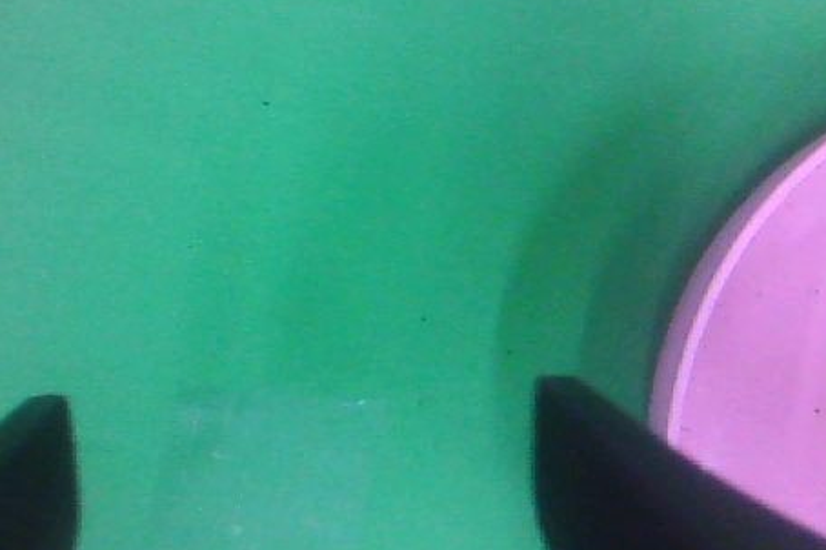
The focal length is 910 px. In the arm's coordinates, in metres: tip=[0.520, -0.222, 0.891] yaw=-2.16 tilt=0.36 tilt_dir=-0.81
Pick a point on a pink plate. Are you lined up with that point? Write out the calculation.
Pink plate: at (765, 372)
Where the gripper would land: (240, 320)
Offset right in the image ≈ 0.143 m
Offset up in the image ≈ -0.013 m
Image right, in the arm's axes = (cos(yaw), sin(yaw)) = (cos(-2.16), sin(-2.16)) = (-0.556, -0.831)
Image up, in the arm's axes = (-sin(yaw), cos(yaw)) = (0.831, -0.556)
Move = offset right × image right + offset up × image up = 0.143 × (-0.556, -0.831) + (-0.013) × (0.831, -0.556) = (-0.090, -0.112) m
Goal = tip + move = (0.520, -0.222) + (-0.090, -0.112) = (0.430, -0.334) m
Distance to move = √((-0.090)² + (-0.112)²) = 0.144 m
Lined up (within 0.02 m)? 0.144 ≥ 0.02, so no
